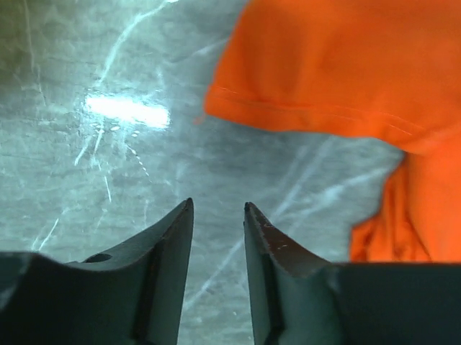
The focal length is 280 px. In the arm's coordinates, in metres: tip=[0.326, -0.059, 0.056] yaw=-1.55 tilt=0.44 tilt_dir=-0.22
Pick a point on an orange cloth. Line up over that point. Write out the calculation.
Orange cloth: at (353, 68)
Going straight down, the gripper lands at: (213, 170)
Gap right in the picture ≈ 0.078 m
Gap up in the picture ≈ 0.066 m
Picture right, in the arm's axes = (cos(yaw), sin(yaw)) = (cos(-1.55), sin(-1.55)) = (0.021, -1.000)
Picture up, in the arm's axes = (-sin(yaw), cos(yaw)) = (1.000, 0.021)
Move = gap right * picture right + gap up * picture up = 0.078 * (0.021, -1.000) + 0.066 * (1.000, 0.021) = (0.068, -0.077) m
Goal = tip + move = (0.326, -0.059) + (0.068, -0.077) = (0.394, -0.136) m
Length of the move = sqrt(0.068^2 + (-0.077)^2) = 0.103 m
Lined up before the move (within 0.02 m)? 0.103 >= 0.02, so no
